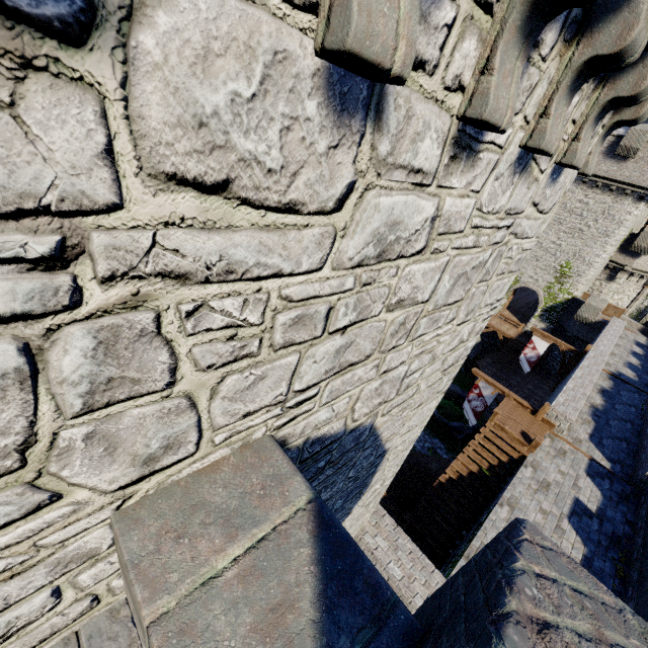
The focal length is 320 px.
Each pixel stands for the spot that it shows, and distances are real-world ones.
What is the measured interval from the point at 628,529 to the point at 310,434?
47.6 ft

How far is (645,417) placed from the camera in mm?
16719

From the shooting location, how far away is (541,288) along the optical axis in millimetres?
30828

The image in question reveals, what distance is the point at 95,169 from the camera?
0.85 meters

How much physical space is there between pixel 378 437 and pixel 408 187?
3.33 m

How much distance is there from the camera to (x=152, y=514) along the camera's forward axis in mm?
1653

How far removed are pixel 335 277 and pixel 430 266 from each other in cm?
106

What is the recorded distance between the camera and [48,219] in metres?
0.84

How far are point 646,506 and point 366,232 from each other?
52.9 feet

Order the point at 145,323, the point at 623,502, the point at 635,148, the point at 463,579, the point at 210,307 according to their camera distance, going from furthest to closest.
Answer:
the point at 635,148 → the point at 623,502 → the point at 463,579 → the point at 210,307 → the point at 145,323

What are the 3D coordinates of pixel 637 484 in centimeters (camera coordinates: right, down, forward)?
(1205, 617, 1246)

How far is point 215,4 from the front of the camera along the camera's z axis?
0.83 meters

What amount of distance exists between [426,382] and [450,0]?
378 centimetres

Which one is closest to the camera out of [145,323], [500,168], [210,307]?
[145,323]

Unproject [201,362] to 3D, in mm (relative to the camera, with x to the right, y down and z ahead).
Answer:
(-552, 176, 1466)

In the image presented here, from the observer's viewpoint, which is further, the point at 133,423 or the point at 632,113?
the point at 632,113

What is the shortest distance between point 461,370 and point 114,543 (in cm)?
3151

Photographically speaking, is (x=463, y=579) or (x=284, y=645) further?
(x=463, y=579)

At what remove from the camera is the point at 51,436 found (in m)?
1.17

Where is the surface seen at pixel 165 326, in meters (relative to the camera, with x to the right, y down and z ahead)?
(-0.61, 0.01, 1.24)

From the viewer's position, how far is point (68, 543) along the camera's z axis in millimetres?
1526

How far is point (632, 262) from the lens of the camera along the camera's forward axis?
29.0 m
